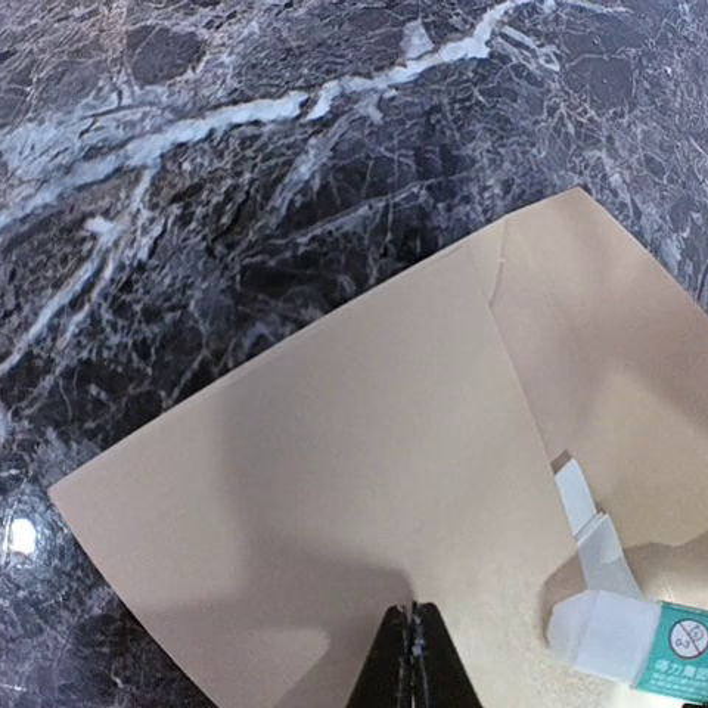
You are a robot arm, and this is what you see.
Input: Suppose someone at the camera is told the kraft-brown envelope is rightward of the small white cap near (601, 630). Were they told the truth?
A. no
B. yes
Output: A.
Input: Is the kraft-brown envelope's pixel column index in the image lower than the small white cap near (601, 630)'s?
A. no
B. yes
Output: B.
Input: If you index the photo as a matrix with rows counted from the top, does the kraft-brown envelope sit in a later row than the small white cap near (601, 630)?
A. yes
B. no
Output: B.
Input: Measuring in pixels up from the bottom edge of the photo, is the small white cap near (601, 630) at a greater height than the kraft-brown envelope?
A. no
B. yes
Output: A.
